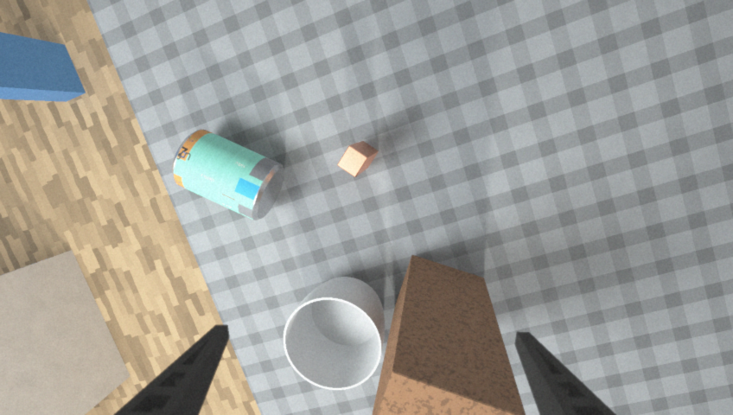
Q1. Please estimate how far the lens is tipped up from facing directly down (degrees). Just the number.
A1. 15

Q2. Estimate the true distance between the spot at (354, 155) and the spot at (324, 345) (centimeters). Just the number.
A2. 27.0

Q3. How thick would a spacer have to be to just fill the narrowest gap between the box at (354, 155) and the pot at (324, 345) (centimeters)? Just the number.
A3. 13.6

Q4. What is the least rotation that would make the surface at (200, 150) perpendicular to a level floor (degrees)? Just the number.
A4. 54

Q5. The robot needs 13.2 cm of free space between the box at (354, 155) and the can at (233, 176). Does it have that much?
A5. no

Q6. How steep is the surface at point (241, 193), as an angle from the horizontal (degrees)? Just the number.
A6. 4

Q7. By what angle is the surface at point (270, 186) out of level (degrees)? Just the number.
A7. 90

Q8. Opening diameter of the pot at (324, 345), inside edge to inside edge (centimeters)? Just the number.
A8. 10.9

